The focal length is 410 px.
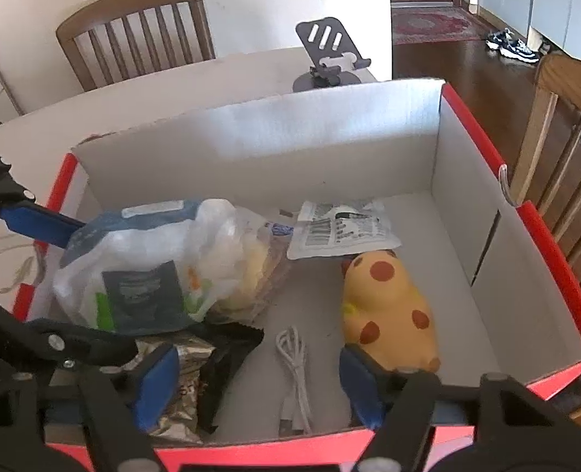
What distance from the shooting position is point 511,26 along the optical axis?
2114 millimetres

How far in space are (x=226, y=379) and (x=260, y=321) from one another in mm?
54

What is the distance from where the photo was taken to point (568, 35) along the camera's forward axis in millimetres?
1610

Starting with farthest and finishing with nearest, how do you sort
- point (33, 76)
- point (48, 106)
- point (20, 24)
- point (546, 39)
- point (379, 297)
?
point (546, 39), point (33, 76), point (20, 24), point (48, 106), point (379, 297)

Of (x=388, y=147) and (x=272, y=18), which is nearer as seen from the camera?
(x=388, y=147)

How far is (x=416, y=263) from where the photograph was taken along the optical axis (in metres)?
0.30

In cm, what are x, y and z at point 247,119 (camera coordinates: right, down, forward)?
(-2.9, -8.1, 27.5)

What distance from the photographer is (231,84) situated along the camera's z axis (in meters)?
0.51

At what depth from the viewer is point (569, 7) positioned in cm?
150.1

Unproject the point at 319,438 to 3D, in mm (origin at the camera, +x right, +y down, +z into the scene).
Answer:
(11, 69, 127)

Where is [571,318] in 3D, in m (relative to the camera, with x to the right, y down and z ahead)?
(0.130, 0.035, 0.152)

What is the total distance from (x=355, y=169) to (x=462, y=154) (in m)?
0.09

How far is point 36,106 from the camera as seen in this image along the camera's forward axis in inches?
46.96

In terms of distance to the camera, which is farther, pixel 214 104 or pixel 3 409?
pixel 214 104

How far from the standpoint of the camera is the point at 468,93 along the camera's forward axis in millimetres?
1780

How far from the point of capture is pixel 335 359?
25.6cm

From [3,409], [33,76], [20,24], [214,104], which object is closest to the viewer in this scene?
[3,409]

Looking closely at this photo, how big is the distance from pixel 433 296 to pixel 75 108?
56.5 cm

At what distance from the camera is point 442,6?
2.54 m

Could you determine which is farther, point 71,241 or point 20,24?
point 20,24

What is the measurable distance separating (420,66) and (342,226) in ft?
6.73

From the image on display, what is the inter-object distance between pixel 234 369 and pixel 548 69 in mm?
604

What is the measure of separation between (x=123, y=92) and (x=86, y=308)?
18.01 inches
